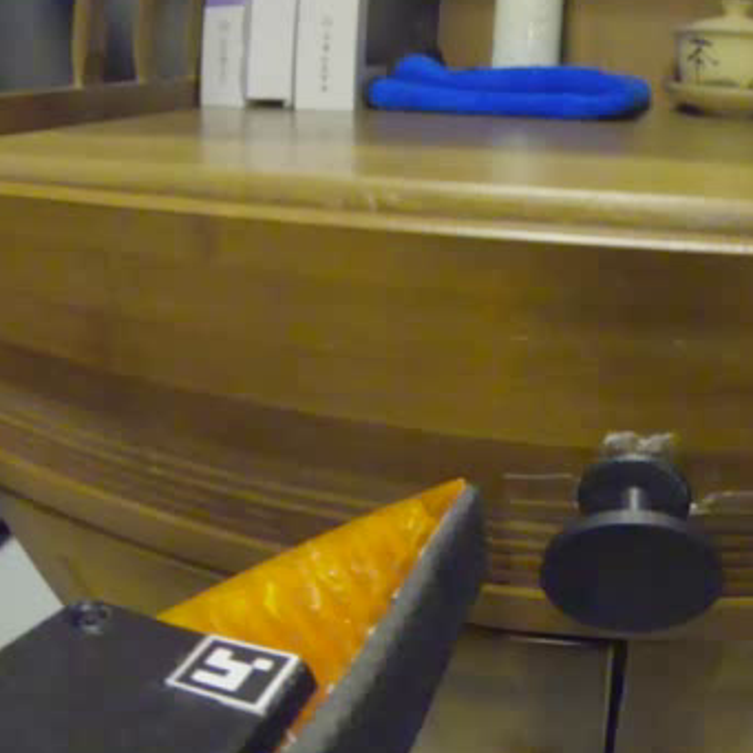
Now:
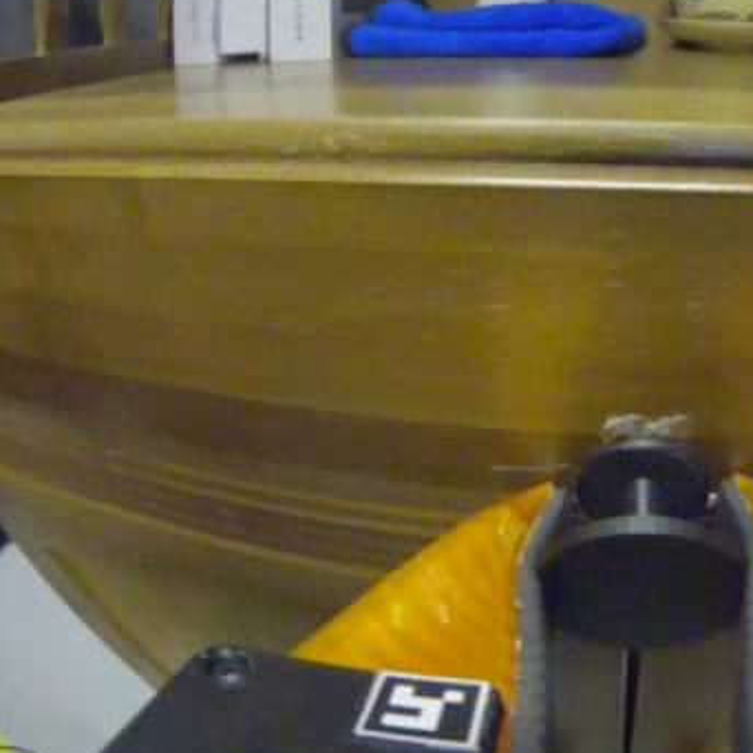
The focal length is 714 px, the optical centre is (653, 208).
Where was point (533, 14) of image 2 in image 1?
[544, 77]
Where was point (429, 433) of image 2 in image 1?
[447, 459]
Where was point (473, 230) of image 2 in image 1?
[498, 286]
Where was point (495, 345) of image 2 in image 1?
[511, 384]
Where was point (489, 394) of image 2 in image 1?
[503, 426]
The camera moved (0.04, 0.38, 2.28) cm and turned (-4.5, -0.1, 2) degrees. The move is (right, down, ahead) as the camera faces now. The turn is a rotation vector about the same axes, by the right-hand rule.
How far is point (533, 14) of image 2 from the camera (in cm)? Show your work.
Match in image 1: (544, 77)
Lens distortion: too large to triangulate
Depth ≈ 36.1 cm
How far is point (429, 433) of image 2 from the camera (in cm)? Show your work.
Match in image 1: (447, 459)
Lens distortion: too large to triangulate
Depth ≈ 13.6 cm
